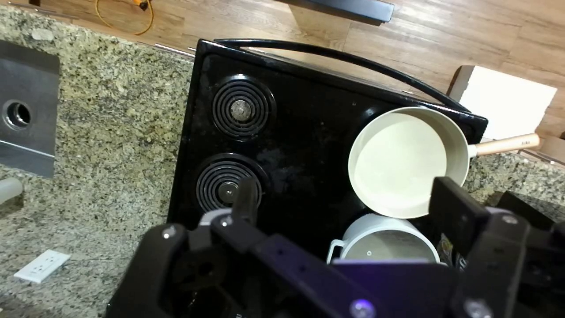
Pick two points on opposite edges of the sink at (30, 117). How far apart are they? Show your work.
Real size ≈ 35.6 cm
Opposite edges: (30, 48), (30, 172)
Size in pixels = 172 − 48 = 124 px
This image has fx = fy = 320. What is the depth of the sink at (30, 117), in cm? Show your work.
Depth = focal length × real size ÷ size in pixels = 320 × 35.6 ÷ 124 = 91.9 cm
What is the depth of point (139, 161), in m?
0.924
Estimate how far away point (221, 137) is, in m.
0.849
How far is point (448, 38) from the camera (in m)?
1.528
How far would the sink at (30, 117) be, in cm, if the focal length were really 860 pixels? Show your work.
Depth = focal length × real size ÷ size in pixels = 860 × 35.6 ÷ 124 = 246.9 cm
